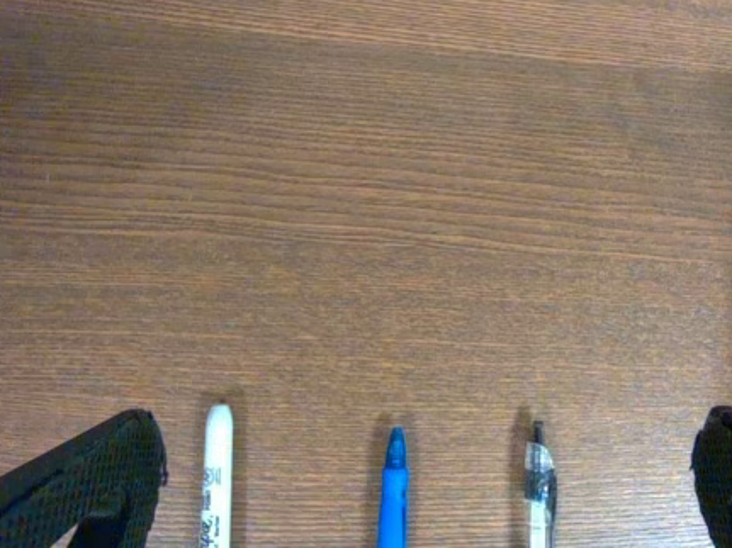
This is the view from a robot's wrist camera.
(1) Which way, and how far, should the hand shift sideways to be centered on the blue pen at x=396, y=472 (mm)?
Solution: 17 mm to the left
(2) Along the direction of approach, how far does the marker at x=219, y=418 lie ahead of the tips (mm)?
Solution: ~105 mm
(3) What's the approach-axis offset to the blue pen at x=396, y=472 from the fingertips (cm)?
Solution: ~9 cm
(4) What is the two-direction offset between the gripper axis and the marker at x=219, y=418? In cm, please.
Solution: 9 cm to the left and 10 cm down
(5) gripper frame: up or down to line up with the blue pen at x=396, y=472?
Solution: down
